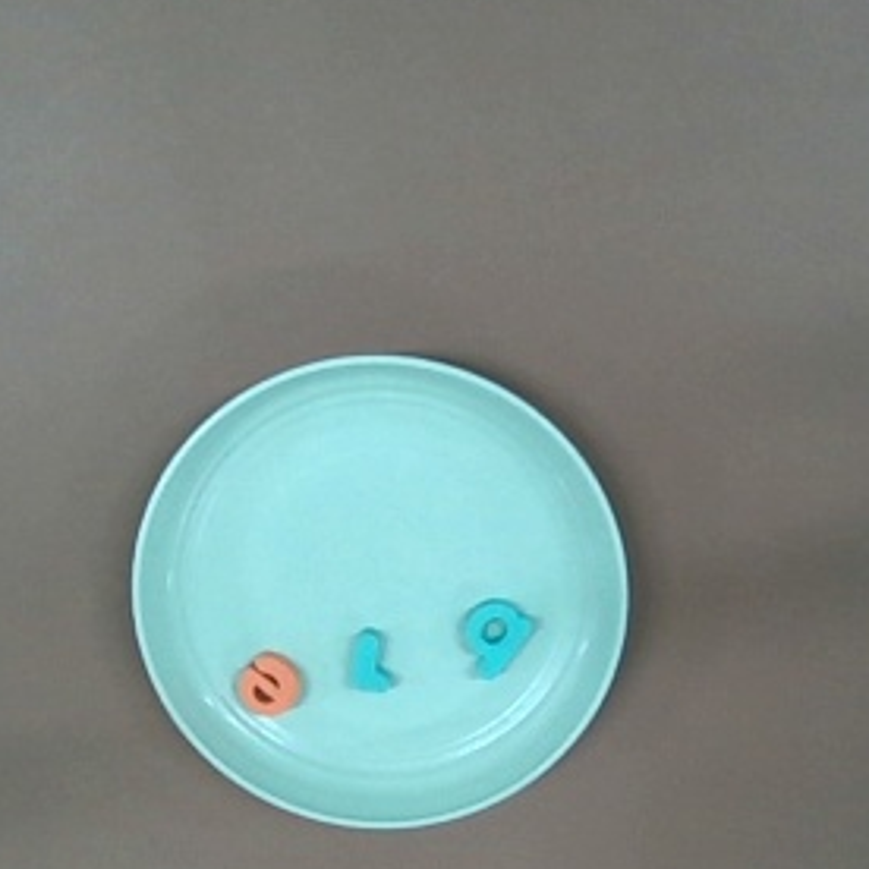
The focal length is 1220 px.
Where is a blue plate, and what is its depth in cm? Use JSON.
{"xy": [379, 571], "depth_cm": 50.8}
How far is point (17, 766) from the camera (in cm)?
54.0
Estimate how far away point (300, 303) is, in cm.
48.2
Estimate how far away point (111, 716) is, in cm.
53.3
